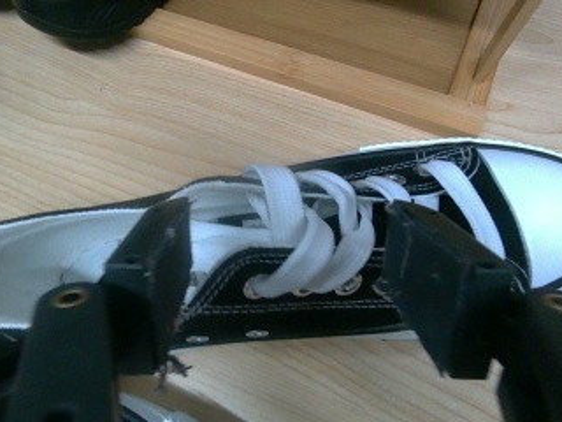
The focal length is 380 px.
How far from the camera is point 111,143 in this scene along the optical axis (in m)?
0.219

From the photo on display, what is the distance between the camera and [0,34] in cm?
25.4

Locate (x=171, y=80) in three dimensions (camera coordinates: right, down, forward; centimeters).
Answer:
(-6.9, -8.3, 23.6)

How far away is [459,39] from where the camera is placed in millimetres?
238

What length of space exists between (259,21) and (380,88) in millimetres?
93

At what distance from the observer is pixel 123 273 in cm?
6.7

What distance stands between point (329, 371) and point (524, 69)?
0.207 meters

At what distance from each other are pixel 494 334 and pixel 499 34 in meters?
0.188

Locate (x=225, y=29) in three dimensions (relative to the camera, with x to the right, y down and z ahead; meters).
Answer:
(-0.035, -0.115, 0.238)

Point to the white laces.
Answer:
(318, 229)

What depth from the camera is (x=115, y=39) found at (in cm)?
24.9

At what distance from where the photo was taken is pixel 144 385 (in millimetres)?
167

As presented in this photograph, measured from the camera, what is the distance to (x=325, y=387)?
0.170 metres

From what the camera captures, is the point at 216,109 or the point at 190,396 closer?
the point at 190,396

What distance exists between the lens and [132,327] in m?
0.071

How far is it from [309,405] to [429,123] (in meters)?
0.156

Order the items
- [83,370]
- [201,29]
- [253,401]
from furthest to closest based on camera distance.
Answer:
1. [201,29]
2. [253,401]
3. [83,370]

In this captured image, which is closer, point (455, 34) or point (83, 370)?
point (83, 370)
